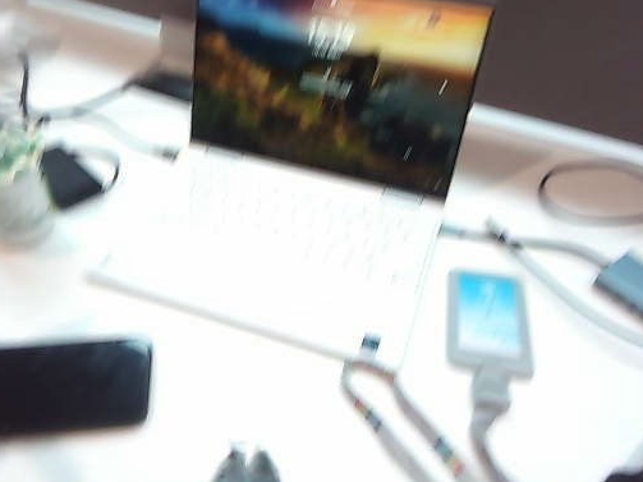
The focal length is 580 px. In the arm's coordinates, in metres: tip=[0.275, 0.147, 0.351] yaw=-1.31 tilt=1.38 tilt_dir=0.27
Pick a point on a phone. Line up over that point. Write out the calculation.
Phone: pixel (37, 385)
Spot straight below the gripper: below the image
Error right in the image ≈ -0.209 m
Error up in the image ≈ 0.203 m
Image right, in the arm's axes = (cos(yaw), sin(yaw)) = (cos(-1.31), sin(-1.31)) = (0.258, -0.966)
Image up, in the arm's axes = (-sin(yaw), cos(yaw)) = (0.966, 0.258)
Move = error right · image right + error up · image up = -0.209 · (0.258, -0.966) + 0.203 · (0.966, 0.258) = (0.142, 0.254) m
New position = tip + move = (0.275, 0.147) + (0.142, 0.254) = (0.417, 0.401) m
Length of the move = √(0.142² + 0.254²) = 0.291 m
Lined up to begin with (within 0.02 m)? 0.291 ≥ 0.02, so no
